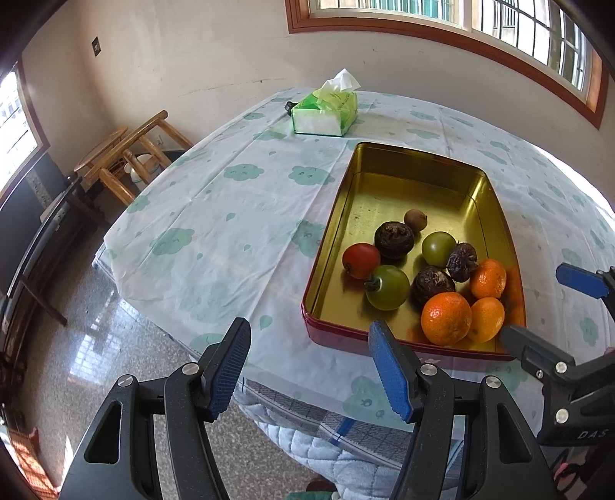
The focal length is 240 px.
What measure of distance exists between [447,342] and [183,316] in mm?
231

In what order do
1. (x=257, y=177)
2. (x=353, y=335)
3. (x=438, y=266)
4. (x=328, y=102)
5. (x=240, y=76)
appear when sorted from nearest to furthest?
(x=353, y=335), (x=438, y=266), (x=257, y=177), (x=328, y=102), (x=240, y=76)

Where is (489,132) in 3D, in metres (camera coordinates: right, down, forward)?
(0.466, -0.330, 0.409)

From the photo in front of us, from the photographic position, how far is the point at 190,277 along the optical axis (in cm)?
22.8

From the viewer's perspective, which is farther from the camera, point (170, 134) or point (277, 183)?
point (170, 134)

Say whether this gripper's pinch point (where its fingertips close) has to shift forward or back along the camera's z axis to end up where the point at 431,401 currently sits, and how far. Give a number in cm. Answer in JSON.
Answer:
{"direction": "back", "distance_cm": 7.3}

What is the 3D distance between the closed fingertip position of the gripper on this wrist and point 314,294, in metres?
0.045

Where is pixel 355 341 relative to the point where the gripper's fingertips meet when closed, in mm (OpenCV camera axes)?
(36, 27, 40)

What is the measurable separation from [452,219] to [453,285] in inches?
4.36

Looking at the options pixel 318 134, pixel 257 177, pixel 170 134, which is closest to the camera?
pixel 257 177

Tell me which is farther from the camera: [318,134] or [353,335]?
[318,134]

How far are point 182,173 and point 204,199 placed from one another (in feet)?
0.384

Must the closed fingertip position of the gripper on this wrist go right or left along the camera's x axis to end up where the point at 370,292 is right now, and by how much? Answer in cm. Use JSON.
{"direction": "right", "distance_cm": 4.8}

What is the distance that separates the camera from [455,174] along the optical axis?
0.818 feet

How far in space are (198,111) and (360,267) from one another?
61.33 inches

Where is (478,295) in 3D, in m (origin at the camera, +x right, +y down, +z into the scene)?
(0.151, 0.032, 0.170)

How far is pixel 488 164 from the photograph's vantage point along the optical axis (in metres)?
0.319

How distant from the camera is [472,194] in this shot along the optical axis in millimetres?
256

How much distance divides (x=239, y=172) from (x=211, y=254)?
0.157 metres

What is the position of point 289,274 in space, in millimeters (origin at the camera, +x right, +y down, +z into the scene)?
(-18, 13, 221)

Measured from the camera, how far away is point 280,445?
0.293 meters

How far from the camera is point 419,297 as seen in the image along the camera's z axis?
0.603ft

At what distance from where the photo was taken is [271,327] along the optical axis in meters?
0.192

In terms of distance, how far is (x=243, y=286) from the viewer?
0.217m

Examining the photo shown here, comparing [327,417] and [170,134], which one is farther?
[170,134]

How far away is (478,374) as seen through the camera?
146mm

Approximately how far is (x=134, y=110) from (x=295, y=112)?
1.978m
